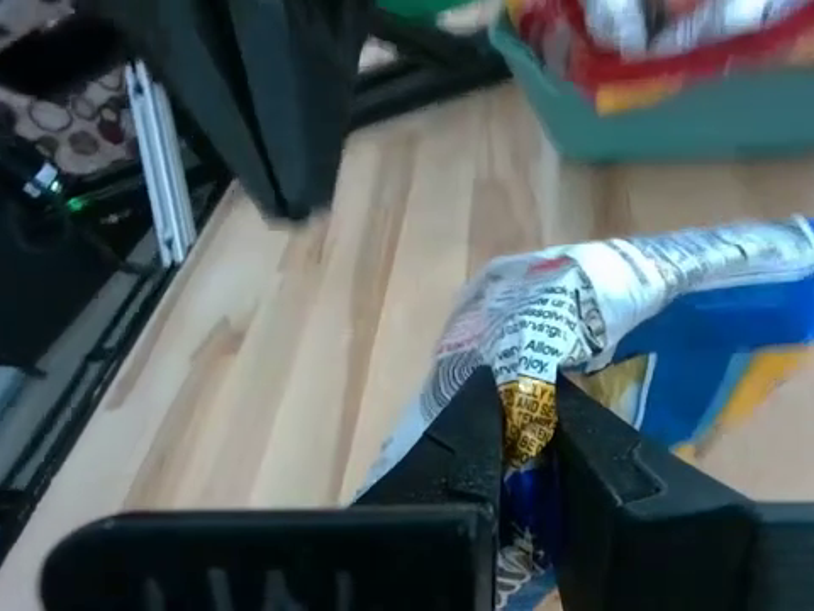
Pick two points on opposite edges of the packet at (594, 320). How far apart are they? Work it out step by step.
Real size: about 5.4 cm
Opposite edges: (538, 253), (697, 443)
Size in pixels = sqrt((697 - 538)^2 + (443 - 253)^2) = 248 px
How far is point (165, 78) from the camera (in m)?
0.120
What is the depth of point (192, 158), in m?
0.459
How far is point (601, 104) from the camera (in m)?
0.225
